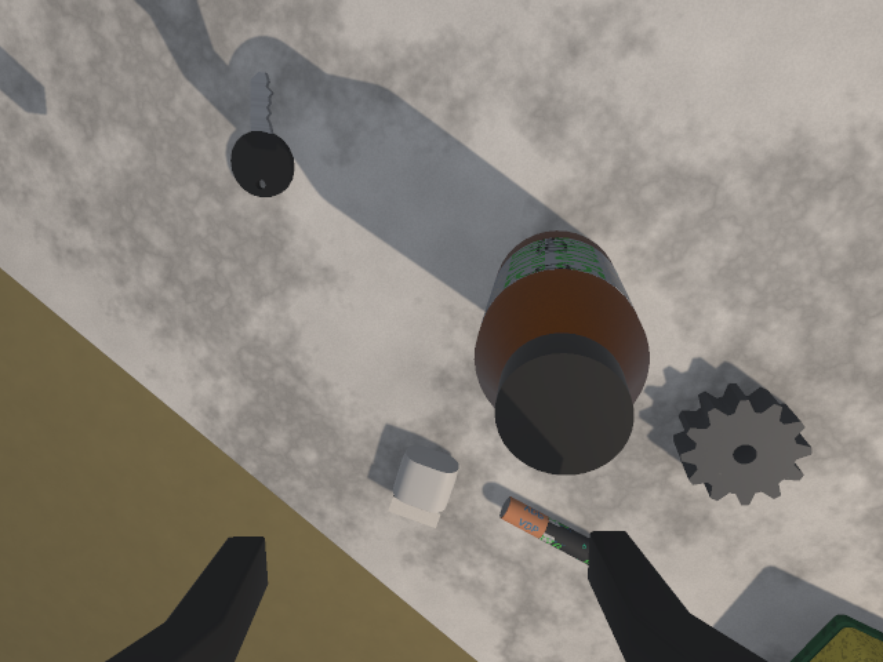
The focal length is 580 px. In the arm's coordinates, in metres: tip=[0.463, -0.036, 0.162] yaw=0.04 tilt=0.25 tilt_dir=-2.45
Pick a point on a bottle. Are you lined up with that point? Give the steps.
Bottle: pixel (562, 355)
Spot straight below the gripper: (485, 345)
Gap right in the image: about 0.026 m
Gap up in the image: about 0.039 m
Image right, in the arm's axes = (cos(yaw), sin(yaw)) = (cos(0.04), sin(0.04)) = (0.999, 0.040)
Image up, in the arm's axes = (-sin(yaw), cos(yaw)) = (-0.040, 0.999)
Move = gap right * image right + gap up * image up = 0.026 * (0.999, 0.040) + 0.039 * (-0.040, 0.999) = (0.024, 0.040) m
Target = tip + move = (0.463, -0.036) + (0.024, 0.040) = (0.487, 0.004) m
Length of the move = sqrt(0.024^2 + 0.040^2) = 0.047 m
Lined up (within 0.02 m)? 0.047 >= 0.02, so no
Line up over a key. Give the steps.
Key: pixel (262, 148)
Spot straight below the gripper: (485, 345)
Gap right in the image: about -0.087 m
Gap up in the image: about 0.078 m
Image right, in the arm's axes = (cos(yaw), sin(yaw)) = (cos(0.04), sin(0.04)) = (0.999, 0.040)
Image up, in the arm's axes = (-sin(yaw), cos(yaw)) = (-0.040, 0.999)
Move = gap right * image right + gap up * image up = -0.087 * (0.999, 0.040) + 0.078 * (-0.040, 0.999) = (-0.090, 0.074) m
Target = tip + move = (0.463, -0.036) + (-0.090, 0.074) = (0.373, 0.038) m
Length of the move = sqrt((-0.090)^2 + 0.074^2) = 0.117 m
Lined up before the move (within 0.02 m)? 0.117 >= 0.02, so no
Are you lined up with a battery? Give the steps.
Battery: pixel (545, 528)
Spot straight below the gripper: (485, 345)
Gap right in the image: about 0.029 m
Gap up in the image: about -0.079 m
Image right, in the arm's axes = (cos(yaw), sin(yaw)) = (cos(0.04), sin(0.04)) = (0.999, 0.040)
Image up, in the arm's axes = (-sin(yaw), cos(yaw)) = (-0.040, 0.999)
Move = gap right * image right + gap up * image up = 0.029 * (0.999, 0.040) + (-0.079) * (-0.040, 0.999) = (0.032, -0.078) m
Target = tip + move = (0.463, -0.036) + (0.032, -0.078) = (0.495, -0.114) m
Length of the move = sqrt(0.032^2 + (-0.078)^2) = 0.084 m
Lined up (within 0.02 m)? 0.084 >= 0.02, so no
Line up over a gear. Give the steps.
Gear: pixel (734, 429)
Spot straight below the gripper: (485, 345)
Gap right in the image: about 0.094 m
Gap up in the image: about -0.022 m
Image right, in the arm's axes = (cos(yaw), sin(yaw)) = (cos(0.04), sin(0.04)) = (0.999, 0.040)
Image up, in the arm's axes = (-sin(yaw), cos(yaw)) = (-0.040, 0.999)
Move = gap right * image right + gap up * image up = 0.094 * (0.999, 0.040) + (-0.022) * (-0.040, 0.999) = (0.095, -0.018) m
Target = tip + move = (0.463, -0.036) + (0.095, -0.018) = (0.558, -0.054) m
Length of the move = sqrt(0.095^2 + (-0.018)^2) = 0.097 m
Lined up before the move (within 0.02 m)? 0.097 >= 0.02, so no
